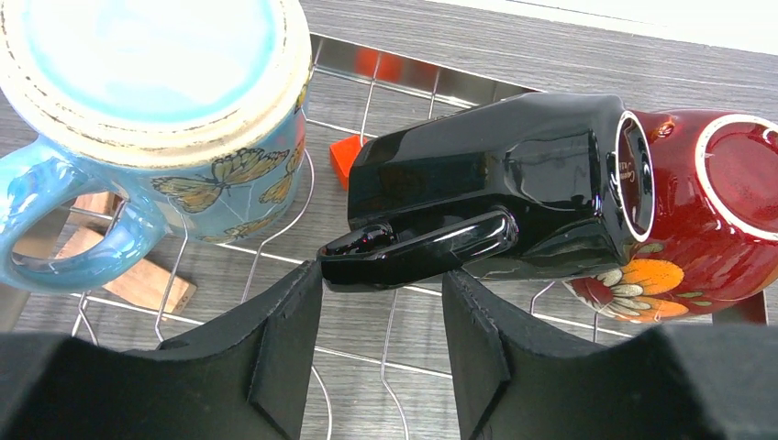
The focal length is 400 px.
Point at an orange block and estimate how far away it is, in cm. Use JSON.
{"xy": [344, 150], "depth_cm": 25.7}
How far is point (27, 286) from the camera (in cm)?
13.1
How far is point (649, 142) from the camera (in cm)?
17.1
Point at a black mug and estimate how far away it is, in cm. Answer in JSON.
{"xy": [501, 192], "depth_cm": 13.1}
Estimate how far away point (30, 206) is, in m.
0.11
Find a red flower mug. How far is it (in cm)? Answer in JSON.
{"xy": [704, 265], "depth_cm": 16.1}
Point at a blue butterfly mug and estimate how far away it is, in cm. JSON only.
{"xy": [155, 87], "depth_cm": 10.5}
